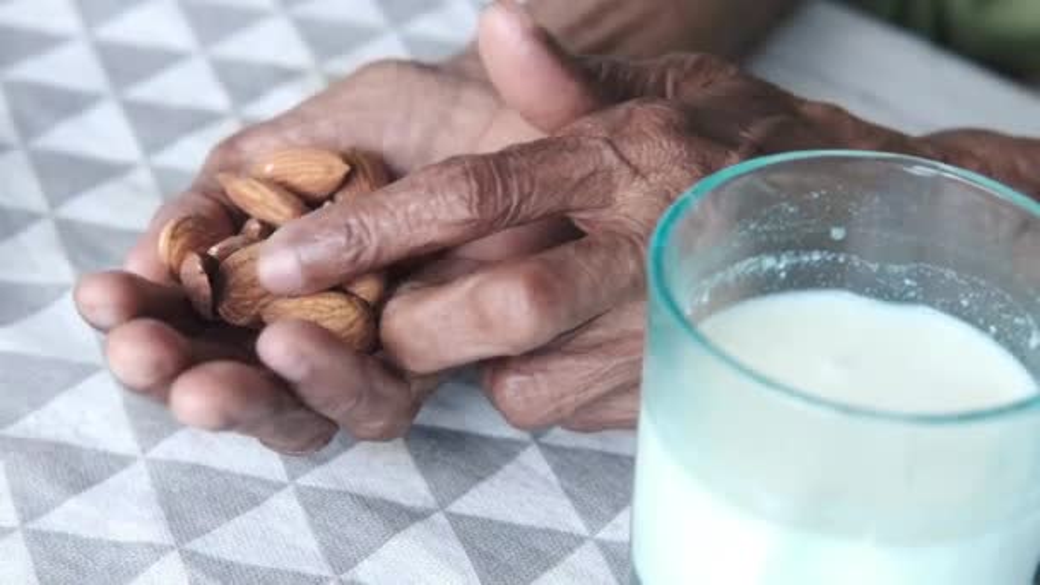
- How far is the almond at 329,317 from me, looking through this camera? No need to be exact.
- Somewhere near 41 centimetres.
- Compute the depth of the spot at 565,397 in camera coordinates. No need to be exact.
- The camera is 42 centimetres from the spot at 565,397.
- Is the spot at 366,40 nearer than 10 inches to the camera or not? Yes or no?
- No
